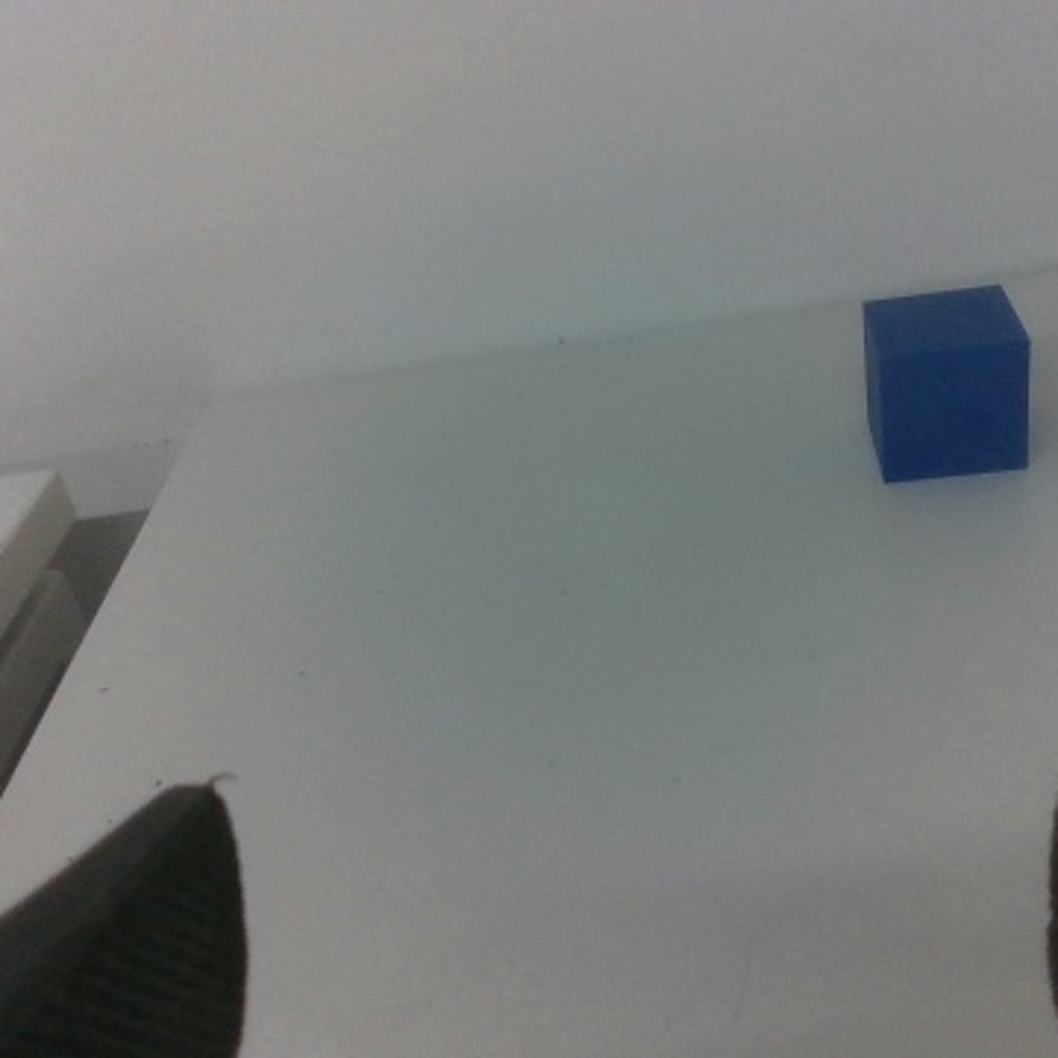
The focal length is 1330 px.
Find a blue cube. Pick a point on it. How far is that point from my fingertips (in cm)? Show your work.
Where the fingertips would meet: at (645, 876), depth ≈ 11.9 cm
Blue cube: at (950, 383), depth ≈ 44.6 cm
Forward = object depth - fingertip depth = 44.6 - 11.9 = 32.7 cm
Right of the fingertips ≈ 11.3 cm
Down from the fingertips ≈ -8.0 cm
Straight-line distance = √(forward² + right² + down²) = √(32.7² + 11.3² + (-8.0)²) = 35.5 cm
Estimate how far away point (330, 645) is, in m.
0.45
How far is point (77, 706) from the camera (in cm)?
44.7
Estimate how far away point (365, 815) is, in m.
0.38
